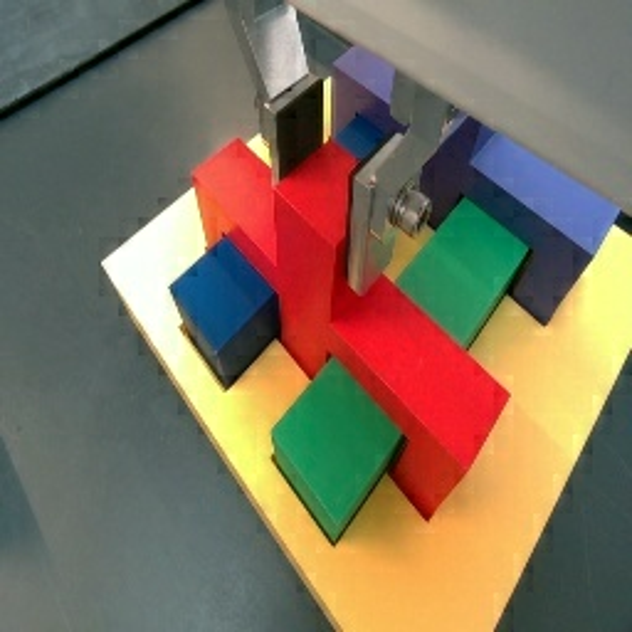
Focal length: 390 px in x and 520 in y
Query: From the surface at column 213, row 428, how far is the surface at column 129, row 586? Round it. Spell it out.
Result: Nine centimetres.
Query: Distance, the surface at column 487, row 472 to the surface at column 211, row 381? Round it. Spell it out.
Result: Thirteen centimetres.
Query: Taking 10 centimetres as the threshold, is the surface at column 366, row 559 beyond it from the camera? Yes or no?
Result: Yes.
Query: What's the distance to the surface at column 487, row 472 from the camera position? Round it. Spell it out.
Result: Seventeen centimetres.
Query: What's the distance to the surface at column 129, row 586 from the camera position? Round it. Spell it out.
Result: Twenty centimetres.
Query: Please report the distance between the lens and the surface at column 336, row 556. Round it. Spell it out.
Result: Sixteen centimetres.
